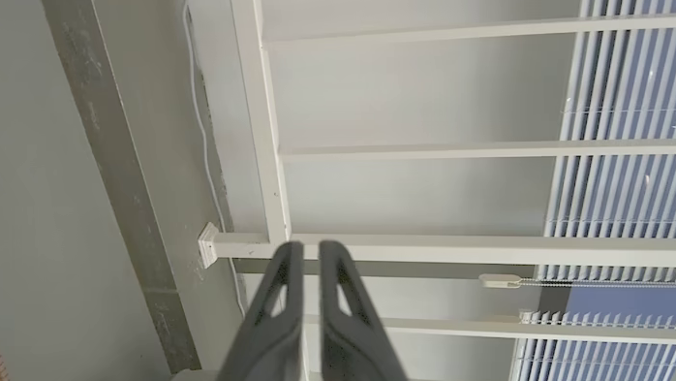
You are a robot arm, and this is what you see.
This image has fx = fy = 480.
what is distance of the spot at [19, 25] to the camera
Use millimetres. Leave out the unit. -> 564
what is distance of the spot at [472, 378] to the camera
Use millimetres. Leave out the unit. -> 1199
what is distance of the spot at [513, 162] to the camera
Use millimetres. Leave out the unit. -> 1048
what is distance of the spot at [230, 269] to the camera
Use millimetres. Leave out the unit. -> 1081
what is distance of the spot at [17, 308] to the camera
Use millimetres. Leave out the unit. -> 537
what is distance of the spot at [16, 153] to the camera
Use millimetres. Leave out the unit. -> 549
